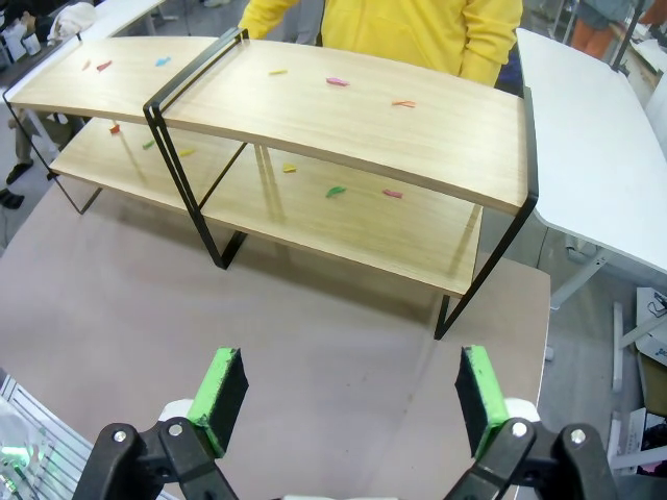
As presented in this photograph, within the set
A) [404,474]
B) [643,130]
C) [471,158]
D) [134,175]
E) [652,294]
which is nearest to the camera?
[471,158]

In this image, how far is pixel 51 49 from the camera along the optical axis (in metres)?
1.277

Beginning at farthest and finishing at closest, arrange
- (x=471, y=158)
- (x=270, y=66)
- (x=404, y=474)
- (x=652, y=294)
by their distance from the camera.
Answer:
(x=652, y=294), (x=404, y=474), (x=270, y=66), (x=471, y=158)

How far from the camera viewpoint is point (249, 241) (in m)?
0.704

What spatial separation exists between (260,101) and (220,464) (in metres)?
0.507

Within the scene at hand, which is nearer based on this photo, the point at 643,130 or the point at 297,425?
the point at 297,425

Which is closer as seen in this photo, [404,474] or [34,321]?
[404,474]

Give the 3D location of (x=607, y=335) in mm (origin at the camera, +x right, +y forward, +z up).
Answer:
(1204, 1331, -347)

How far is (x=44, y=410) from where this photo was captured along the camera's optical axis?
0.543 meters

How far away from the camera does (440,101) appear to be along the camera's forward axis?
1.293 feet

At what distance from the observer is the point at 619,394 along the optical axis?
1.191 meters

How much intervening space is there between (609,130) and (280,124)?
1.106m

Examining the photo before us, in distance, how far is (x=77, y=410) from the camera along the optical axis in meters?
0.517

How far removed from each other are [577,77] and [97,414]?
5.613 feet

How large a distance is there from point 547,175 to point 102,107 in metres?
0.907

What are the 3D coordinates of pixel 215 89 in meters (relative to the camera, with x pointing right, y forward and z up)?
(-0.143, 0.407, 0.203)

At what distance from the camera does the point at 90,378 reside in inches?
21.66

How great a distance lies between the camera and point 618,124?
94.5 centimetres

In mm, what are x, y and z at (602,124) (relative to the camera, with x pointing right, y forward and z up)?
(858, 933, 425)

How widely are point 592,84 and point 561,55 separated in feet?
0.660

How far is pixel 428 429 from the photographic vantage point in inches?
20.84

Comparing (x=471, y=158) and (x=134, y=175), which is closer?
(x=471, y=158)

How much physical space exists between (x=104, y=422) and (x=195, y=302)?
27.5 cm
